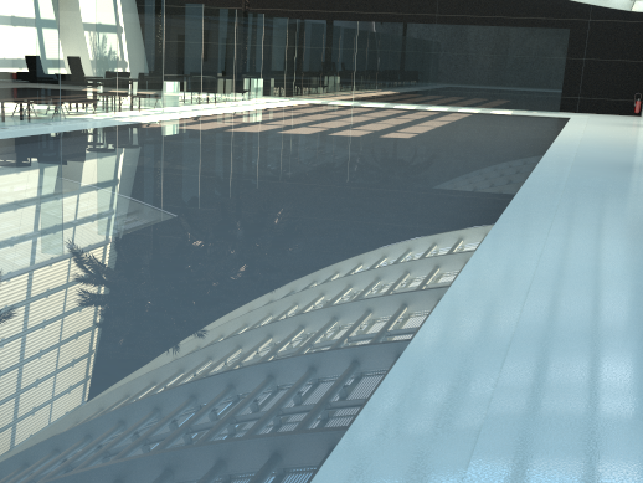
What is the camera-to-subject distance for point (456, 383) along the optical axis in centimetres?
543

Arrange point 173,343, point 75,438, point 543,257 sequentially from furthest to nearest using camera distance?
point 543,257, point 173,343, point 75,438

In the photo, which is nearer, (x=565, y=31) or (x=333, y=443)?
(x=333, y=443)

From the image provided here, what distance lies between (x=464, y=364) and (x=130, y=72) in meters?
21.4

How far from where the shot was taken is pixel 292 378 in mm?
5417

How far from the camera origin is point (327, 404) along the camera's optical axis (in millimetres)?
5022

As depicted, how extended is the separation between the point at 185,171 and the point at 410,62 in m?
25.4

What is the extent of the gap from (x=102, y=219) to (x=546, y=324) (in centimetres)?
502

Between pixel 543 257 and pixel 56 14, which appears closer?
pixel 543 257

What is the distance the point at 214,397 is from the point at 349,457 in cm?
95

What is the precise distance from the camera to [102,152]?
17.0 m

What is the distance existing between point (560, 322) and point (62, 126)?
16604 millimetres

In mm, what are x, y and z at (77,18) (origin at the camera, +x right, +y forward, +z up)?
(-5034, 23271, 4518)

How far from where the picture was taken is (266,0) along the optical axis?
1630 inches

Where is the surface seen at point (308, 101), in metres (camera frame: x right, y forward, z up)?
(-0.49, 39.46, 4.78)

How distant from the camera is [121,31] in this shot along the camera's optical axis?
25.4m

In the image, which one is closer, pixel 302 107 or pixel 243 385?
pixel 243 385

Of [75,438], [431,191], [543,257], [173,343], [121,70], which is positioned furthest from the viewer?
[121,70]

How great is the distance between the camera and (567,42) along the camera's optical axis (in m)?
37.9

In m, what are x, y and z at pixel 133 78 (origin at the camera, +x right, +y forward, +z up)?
(-4.41, 26.26, 3.73)

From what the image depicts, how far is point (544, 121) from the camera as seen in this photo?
33.6 metres

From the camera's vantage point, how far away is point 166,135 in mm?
20898

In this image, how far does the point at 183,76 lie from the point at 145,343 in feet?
79.2
